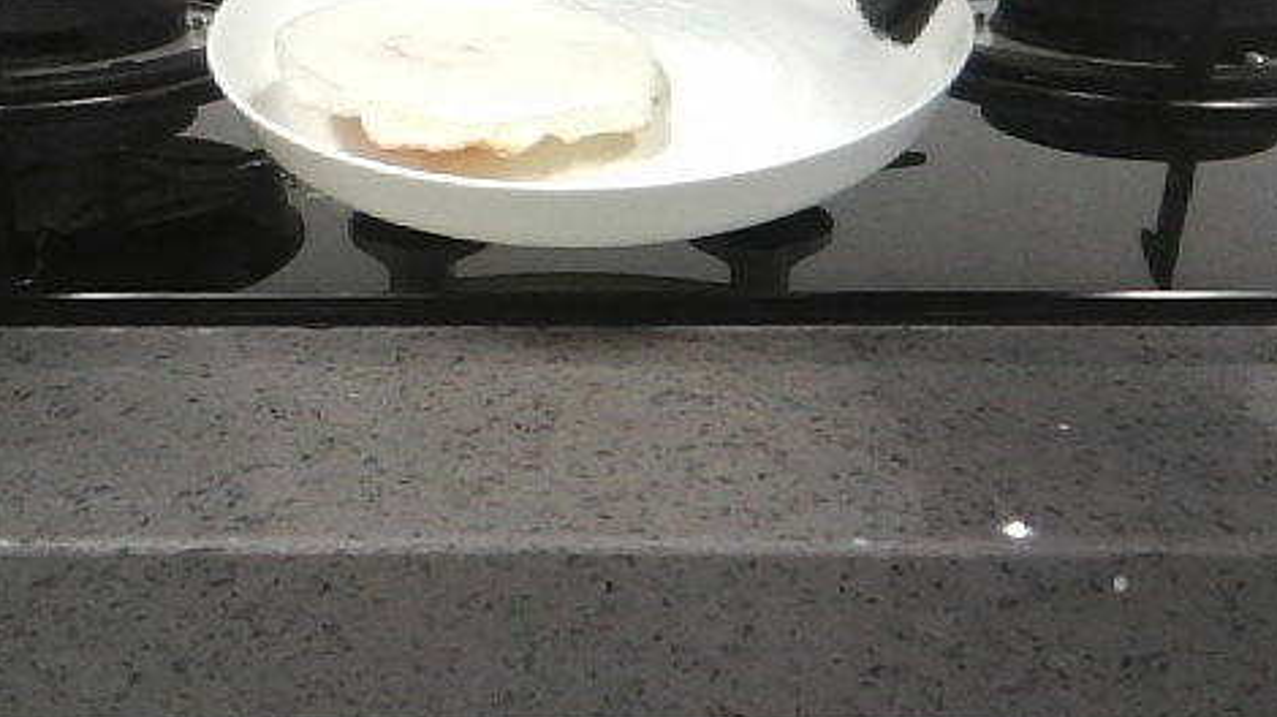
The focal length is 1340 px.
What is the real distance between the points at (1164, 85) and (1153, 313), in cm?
16.6
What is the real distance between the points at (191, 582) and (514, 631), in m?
0.06
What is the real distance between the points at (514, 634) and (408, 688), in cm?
2.3
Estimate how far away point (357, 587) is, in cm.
23.5
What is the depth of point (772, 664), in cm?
24.0
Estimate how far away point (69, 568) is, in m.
0.23
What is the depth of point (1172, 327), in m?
0.31
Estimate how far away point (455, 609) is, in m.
0.24
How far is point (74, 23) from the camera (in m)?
0.48
